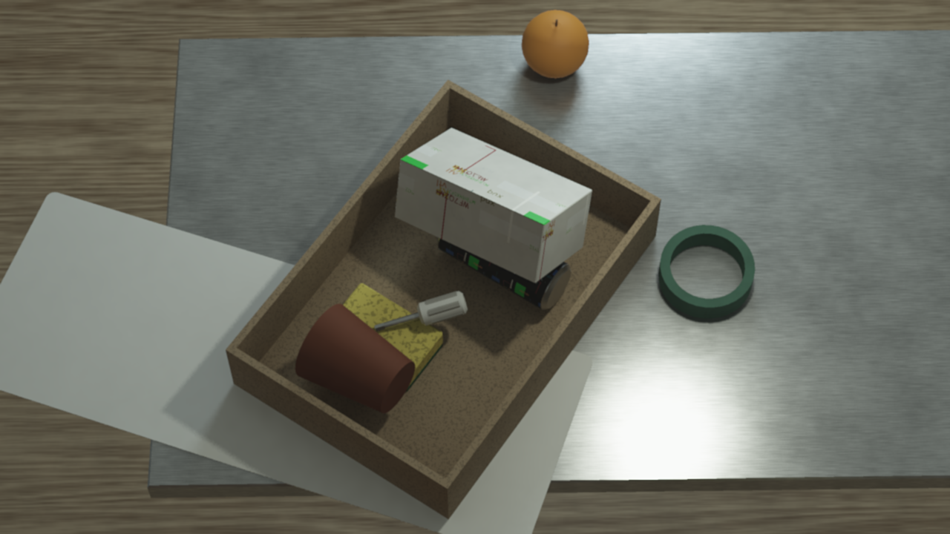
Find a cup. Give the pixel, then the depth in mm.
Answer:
[354, 360], 1958 mm

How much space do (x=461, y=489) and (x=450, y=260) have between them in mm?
268

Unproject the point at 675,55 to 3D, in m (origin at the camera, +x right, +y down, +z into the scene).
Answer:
(0.219, -0.230, 2.248)

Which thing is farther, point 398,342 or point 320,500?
point 320,500

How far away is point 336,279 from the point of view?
210.8 centimetres

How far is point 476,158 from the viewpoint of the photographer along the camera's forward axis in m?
2.04

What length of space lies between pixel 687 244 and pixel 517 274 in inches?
8.59

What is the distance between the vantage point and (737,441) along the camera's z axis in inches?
79.63

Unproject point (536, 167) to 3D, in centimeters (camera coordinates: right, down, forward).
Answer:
(6.1, -9.8, 204.0)

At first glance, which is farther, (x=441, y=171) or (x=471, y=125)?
(x=471, y=125)

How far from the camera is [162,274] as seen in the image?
2115mm

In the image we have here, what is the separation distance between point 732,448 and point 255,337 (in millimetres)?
480

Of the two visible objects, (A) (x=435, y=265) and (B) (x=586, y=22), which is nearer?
(A) (x=435, y=265)

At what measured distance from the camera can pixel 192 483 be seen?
2.00 m

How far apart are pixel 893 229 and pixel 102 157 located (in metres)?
1.46

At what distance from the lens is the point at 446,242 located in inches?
82.08

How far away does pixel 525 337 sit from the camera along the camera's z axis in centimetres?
207.5

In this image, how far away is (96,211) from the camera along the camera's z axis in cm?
215.2
